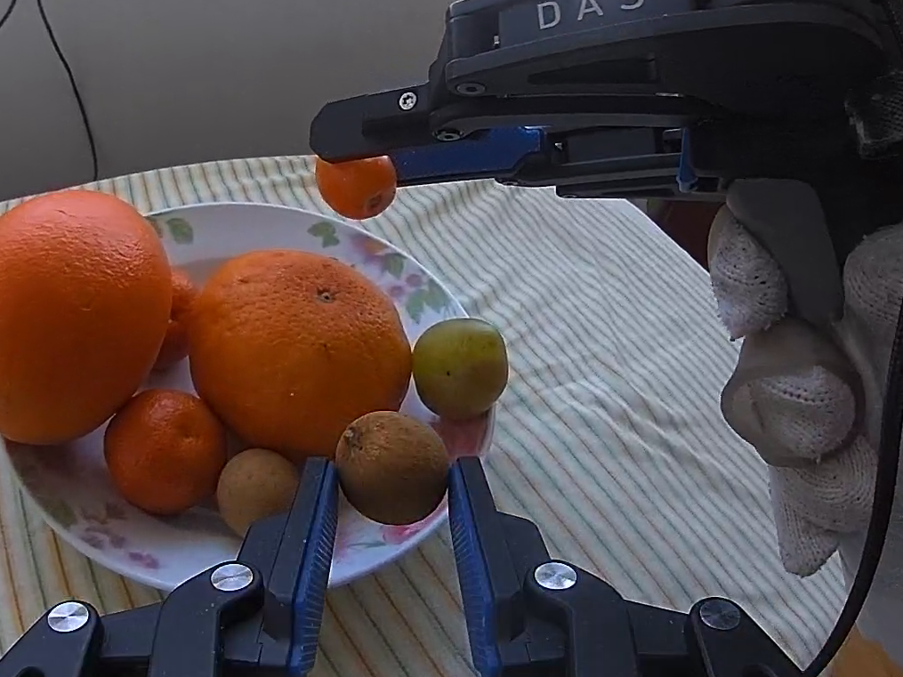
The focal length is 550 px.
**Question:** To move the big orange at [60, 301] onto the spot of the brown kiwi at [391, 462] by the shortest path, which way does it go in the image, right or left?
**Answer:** right

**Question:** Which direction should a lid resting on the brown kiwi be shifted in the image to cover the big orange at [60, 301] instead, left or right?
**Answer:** left

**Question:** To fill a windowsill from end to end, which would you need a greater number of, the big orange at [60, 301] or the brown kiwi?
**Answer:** the brown kiwi

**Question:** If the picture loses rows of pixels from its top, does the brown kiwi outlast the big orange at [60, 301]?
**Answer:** yes

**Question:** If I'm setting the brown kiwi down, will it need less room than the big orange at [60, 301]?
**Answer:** yes

